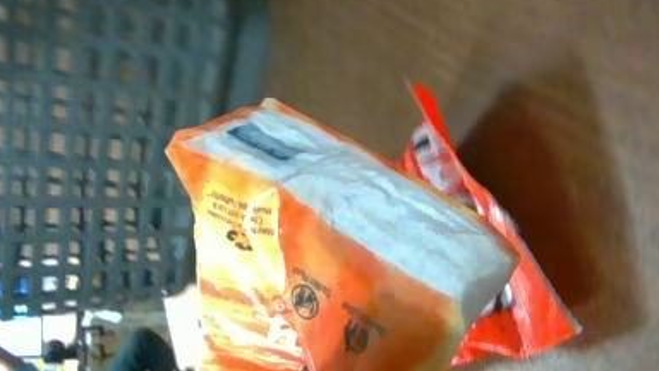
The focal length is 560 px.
Operator: Where along the depth axis is pixel (172, 265), counting from the camera (cm)?
Robot: approx. 60.0 cm
Operator: Depth estimate for pixel (417, 210), please. I need it in cm.
Robot: approx. 8.2 cm
Operator: Say the depth of pixel (145, 169). I need it in cm.
Robot: approx. 53.3 cm
Operator: between pixel (560, 162) and pixel (285, 198) which is further from camera
Robot: pixel (560, 162)
Operator: distance camera pixel (489, 335)
I need it in cm.
Robot: approx. 20.9 cm
Operator: What is the distance between the camera and pixel (558, 36) (cm)?
Robot: approx. 20.8 cm
